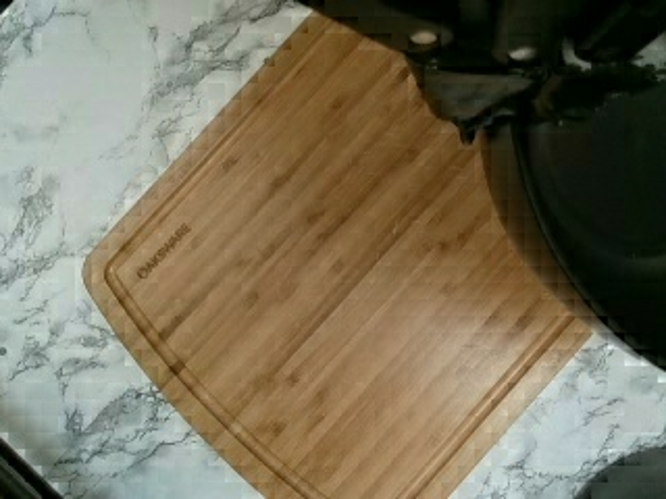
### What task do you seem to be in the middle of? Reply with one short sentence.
I seem to be working over a kitchen-style surface, but the exact task isn't clear.

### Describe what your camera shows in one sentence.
A wooden cutting board with a groove around its edge lies on a white and grey marble-patterned surface, with a dark, rounded object covering part of it on the right.

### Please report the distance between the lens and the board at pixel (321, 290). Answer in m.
approximately 0.444 metres

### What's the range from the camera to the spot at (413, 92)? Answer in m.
approximately 0.452 metres

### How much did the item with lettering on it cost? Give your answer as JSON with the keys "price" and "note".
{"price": null, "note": "The price can't be told from the photo."}

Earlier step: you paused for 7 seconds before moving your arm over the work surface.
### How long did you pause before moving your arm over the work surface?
7 seconds

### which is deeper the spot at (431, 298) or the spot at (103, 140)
the spot at (103, 140)

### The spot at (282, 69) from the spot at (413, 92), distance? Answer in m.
approximately 0.099 metres

